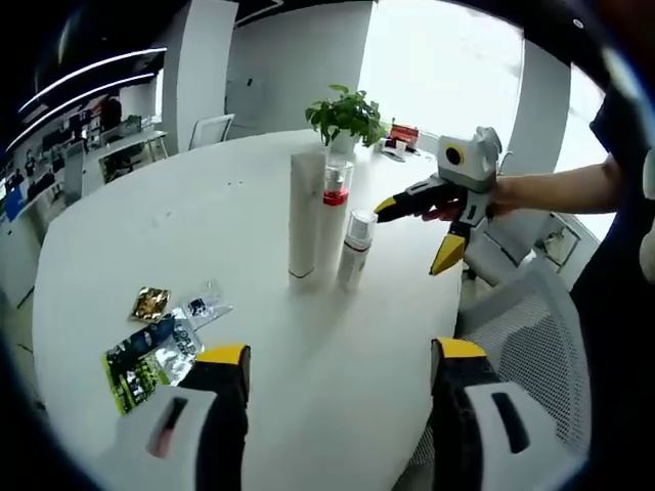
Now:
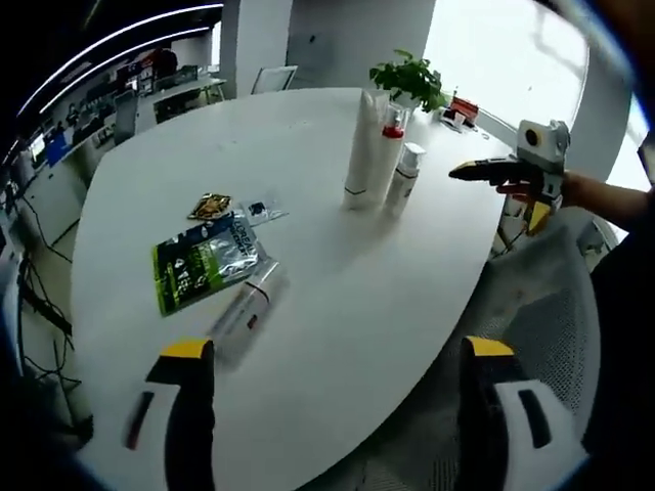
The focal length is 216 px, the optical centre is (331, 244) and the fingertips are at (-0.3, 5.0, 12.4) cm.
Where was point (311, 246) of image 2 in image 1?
[264, 347]
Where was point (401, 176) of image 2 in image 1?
[352, 250]
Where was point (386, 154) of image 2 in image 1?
[330, 222]
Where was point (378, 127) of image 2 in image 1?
[317, 196]
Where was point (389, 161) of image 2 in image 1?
[334, 229]
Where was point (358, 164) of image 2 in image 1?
[299, 241]
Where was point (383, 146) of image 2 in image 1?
[325, 215]
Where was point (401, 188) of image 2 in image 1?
[354, 263]
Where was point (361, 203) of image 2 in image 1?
[311, 281]
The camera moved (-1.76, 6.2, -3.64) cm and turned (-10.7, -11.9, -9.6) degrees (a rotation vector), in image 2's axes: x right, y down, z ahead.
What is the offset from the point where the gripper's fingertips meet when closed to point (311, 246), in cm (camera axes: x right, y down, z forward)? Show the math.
Match in image 1: (264, 347)
Lens distortion: too large to triangulate
Estimated depth ≈ 28.8 cm
Right of the camera = (x − centre x) × depth ÷ focal length = (311 − 331) × 28.8 ÷ 216 = -2.7 cm
Down from the camera = (y − centre y) × depth ÷ focal length = (246 − 244) × 28.8 ÷ 216 = 0.3 cm
Offset = (right, down, depth) − fingertips = (-2.7, 0.3, 28.8) − (-0.3, 5.0, 12.4) = (-2.4, -4.7, 16.4) cm
Is that point where the fingertips would close? no
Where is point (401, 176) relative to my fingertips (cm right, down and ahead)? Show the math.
Match in image 1: (352, 250)
Lens distortion: too large to triangulate
Estimated depth ≈ 28.3 cm
Right of the camera ≈ 9.8 cm
Down from the camera ≈ -9.6 cm
Offset = (right, down, depth) − fingertips = (9.8, -9.6, 28.3) − (-0.3, 5.0, 12.4) = (10.1, -14.6, 15.9) cm
Is that point where the fingertips would close? no
